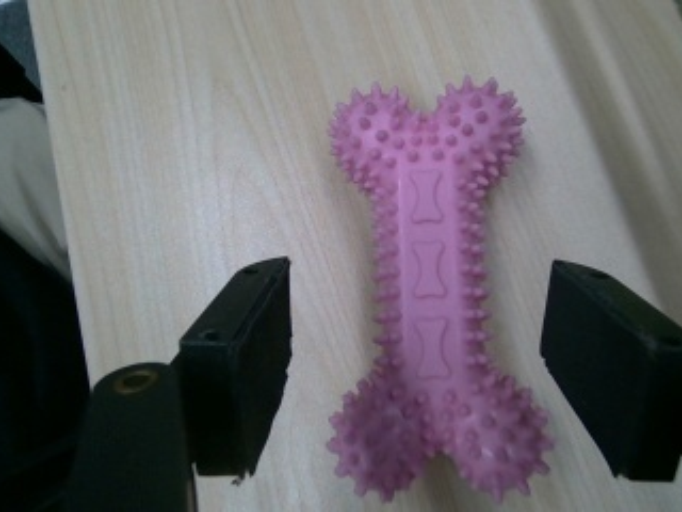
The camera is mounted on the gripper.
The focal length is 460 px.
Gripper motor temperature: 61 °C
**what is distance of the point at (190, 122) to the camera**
roughly 17.6 centimetres

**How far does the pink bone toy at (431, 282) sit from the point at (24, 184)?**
roughly 25.6 centimetres

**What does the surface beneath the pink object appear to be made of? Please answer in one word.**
Wood

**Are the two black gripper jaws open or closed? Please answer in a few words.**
Open, with a wide gap

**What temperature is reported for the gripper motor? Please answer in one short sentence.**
The gripper motor temperature is 61 °C.

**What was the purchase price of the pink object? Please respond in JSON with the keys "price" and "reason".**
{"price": null, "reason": "The price cannot be determined from the photo."}

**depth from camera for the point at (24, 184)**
roughly 27.2 centimetres

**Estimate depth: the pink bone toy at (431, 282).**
roughly 12.3 centimetres

